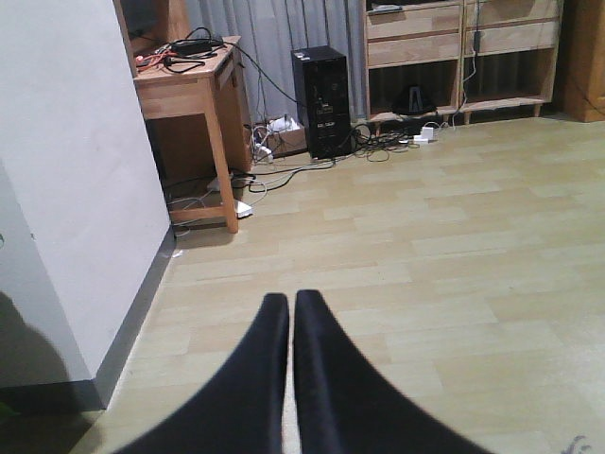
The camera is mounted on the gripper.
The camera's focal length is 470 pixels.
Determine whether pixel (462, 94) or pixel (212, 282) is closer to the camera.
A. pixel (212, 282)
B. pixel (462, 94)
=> A
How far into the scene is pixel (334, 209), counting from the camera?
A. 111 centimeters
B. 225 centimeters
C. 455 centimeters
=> B
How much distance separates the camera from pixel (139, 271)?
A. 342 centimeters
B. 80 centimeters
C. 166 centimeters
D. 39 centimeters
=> C
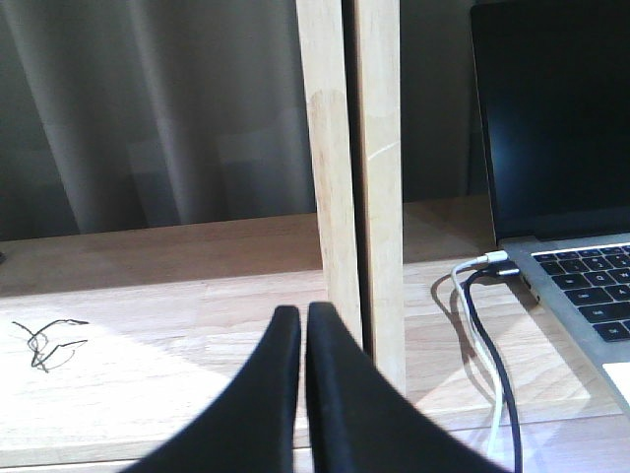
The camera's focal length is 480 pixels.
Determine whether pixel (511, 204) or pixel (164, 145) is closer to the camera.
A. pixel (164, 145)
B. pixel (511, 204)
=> B
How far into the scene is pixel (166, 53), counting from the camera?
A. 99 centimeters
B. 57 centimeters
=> B
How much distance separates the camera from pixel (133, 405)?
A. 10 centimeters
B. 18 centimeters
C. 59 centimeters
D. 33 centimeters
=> D
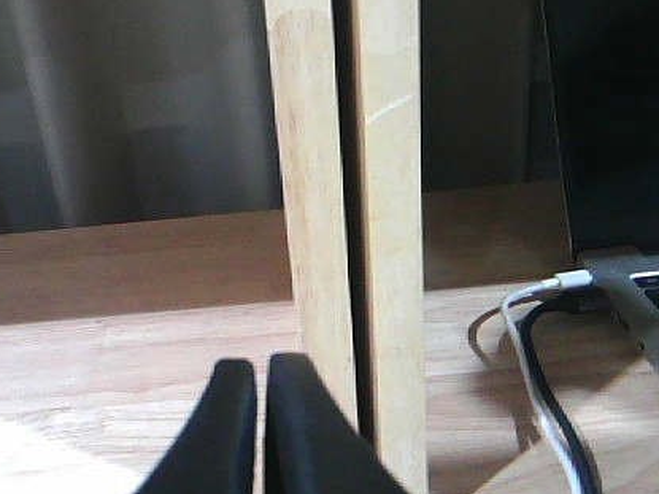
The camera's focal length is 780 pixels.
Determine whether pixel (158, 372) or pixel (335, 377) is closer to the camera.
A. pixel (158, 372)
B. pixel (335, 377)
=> B
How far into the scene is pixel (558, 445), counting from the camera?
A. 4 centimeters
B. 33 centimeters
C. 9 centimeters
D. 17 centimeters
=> B
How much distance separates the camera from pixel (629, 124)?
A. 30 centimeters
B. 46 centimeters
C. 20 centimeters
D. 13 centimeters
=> B
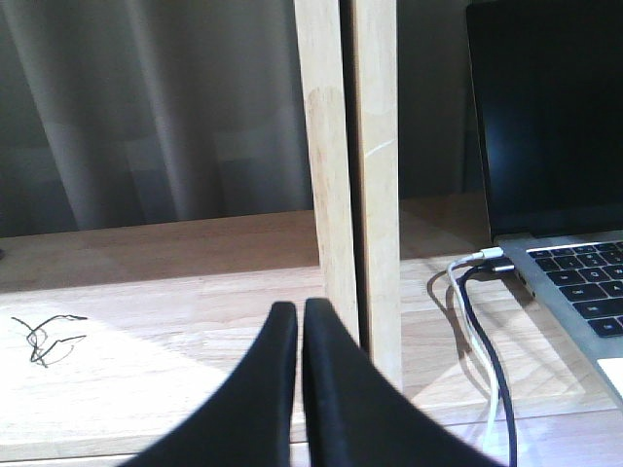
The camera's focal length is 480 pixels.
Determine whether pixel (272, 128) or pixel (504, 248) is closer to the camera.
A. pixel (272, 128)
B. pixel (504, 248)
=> B
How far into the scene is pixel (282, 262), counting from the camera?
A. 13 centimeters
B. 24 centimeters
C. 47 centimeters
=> C
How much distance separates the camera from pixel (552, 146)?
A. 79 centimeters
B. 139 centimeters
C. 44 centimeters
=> C
